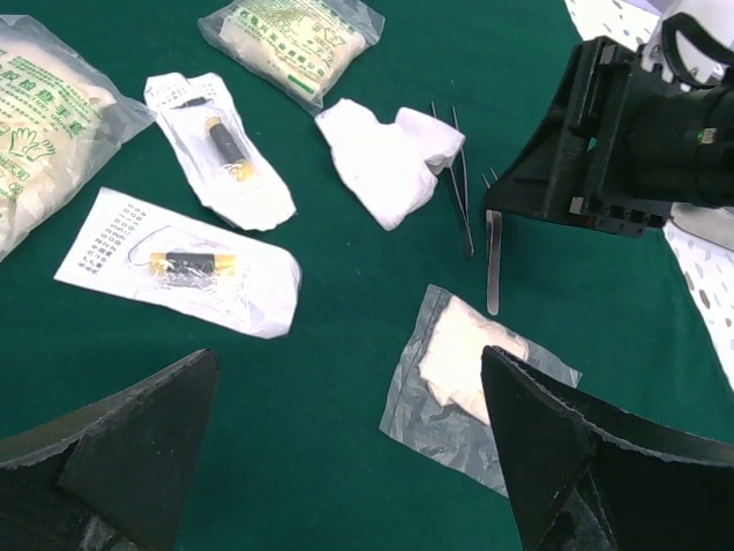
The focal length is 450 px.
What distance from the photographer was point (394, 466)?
0.796 feet

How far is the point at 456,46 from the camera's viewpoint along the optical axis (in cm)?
41.7

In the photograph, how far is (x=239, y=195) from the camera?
0.26 meters

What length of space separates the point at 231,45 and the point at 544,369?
12.01 inches

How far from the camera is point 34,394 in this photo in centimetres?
19.3

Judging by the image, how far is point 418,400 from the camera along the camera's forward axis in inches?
10.29

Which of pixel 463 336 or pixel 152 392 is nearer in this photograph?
pixel 152 392

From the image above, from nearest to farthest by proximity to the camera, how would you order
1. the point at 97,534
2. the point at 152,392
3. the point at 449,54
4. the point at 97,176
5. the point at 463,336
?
the point at 97,534
the point at 152,392
the point at 97,176
the point at 463,336
the point at 449,54

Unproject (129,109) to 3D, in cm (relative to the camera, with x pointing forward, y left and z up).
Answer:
(25.0, 13.1, 9.2)

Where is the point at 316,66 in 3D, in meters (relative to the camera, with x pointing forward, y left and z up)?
(0.310, 0.034, 0.144)

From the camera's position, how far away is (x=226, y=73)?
0.30 metres

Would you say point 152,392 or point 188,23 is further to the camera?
point 188,23

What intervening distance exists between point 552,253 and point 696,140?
160mm

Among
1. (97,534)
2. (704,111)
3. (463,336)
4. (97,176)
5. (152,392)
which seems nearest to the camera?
(97,534)

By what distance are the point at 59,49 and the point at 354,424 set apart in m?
0.26

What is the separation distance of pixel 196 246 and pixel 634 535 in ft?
0.75

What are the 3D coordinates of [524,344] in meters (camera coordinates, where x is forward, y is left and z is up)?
(0.306, -0.108, -0.047)

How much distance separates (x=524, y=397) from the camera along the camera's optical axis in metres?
0.11

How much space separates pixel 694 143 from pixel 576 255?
17.1 centimetres

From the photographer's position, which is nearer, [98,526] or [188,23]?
[98,526]

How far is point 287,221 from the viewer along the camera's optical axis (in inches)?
10.85

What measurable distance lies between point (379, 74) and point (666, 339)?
1.073 feet

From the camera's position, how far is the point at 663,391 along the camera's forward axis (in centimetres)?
35.0
